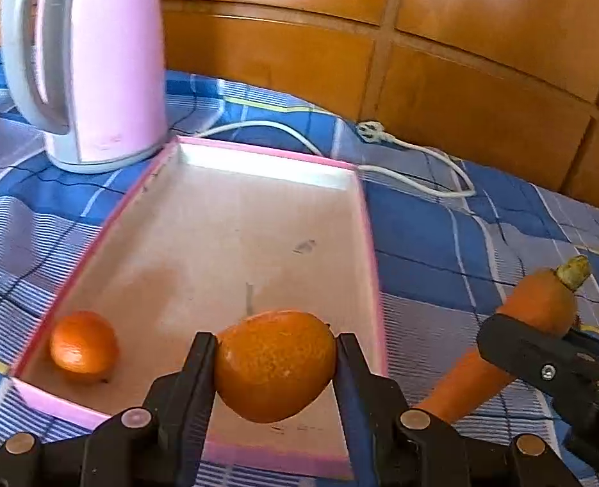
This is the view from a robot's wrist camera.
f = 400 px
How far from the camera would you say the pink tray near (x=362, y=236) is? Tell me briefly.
302 mm, roughly.
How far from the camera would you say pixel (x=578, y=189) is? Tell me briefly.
576 mm, roughly.
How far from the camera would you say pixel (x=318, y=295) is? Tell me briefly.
277 mm, roughly.
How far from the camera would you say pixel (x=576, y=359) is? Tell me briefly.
98 mm, roughly.
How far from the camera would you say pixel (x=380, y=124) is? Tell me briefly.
532 mm, roughly.
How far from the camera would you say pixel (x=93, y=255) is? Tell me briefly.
230 mm, roughly.
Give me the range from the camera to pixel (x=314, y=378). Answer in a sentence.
The camera is 107 mm from pixel (x=314, y=378).
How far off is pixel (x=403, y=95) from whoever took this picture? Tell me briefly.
About 518 mm from the camera.
